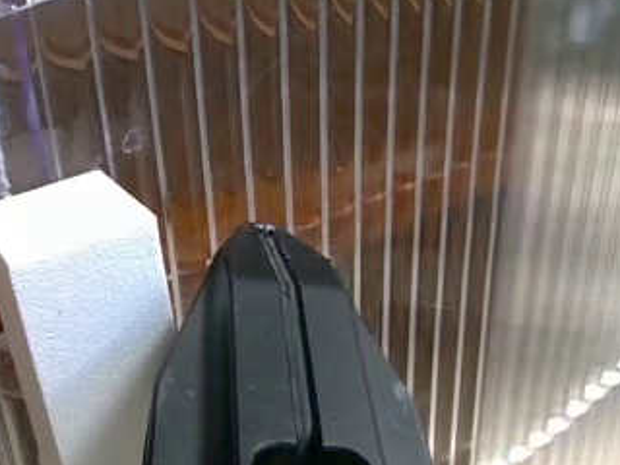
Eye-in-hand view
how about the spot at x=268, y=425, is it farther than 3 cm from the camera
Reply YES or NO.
YES

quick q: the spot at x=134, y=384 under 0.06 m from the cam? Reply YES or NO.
NO

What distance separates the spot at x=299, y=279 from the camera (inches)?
The depth is 3.5 in.

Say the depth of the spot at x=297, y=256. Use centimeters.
Roughly 9.4 cm.

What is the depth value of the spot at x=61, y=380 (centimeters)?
It's 8.3 cm away.

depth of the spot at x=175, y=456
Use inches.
2.6 in, roughly.

